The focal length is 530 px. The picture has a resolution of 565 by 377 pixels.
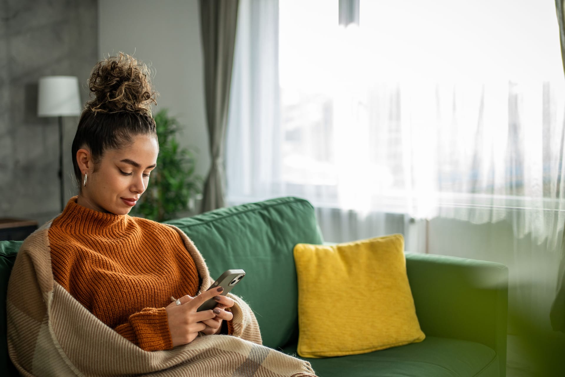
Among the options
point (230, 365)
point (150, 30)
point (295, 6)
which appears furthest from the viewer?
point (150, 30)

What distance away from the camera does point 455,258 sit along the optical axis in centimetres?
213

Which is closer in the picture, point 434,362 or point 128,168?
point 128,168

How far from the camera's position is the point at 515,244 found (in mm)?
2658

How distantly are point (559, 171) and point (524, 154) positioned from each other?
18cm

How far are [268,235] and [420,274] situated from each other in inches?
24.4

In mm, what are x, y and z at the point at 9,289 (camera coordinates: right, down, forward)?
(-642, 237, 1255)

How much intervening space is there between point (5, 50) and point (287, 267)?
10.0ft

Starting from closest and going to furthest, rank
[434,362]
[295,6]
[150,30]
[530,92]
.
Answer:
[434,362] → [530,92] → [295,6] → [150,30]

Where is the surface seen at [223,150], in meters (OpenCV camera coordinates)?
(-0.41, -0.26, 3.70)

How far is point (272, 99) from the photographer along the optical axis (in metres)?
3.45

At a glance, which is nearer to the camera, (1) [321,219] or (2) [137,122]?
(2) [137,122]

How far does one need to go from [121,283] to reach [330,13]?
2373mm

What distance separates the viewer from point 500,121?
8.76ft

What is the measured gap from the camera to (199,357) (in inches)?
51.2

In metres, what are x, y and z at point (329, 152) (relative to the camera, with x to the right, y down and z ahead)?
(0.29, -0.22, 3.25)

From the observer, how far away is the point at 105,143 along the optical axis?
51.8 inches

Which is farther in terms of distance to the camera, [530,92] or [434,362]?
[530,92]

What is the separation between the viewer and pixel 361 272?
6.67ft

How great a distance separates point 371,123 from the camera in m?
3.05

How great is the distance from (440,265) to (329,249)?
17.1 inches

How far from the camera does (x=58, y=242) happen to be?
4.13ft

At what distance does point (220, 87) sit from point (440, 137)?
1520 millimetres
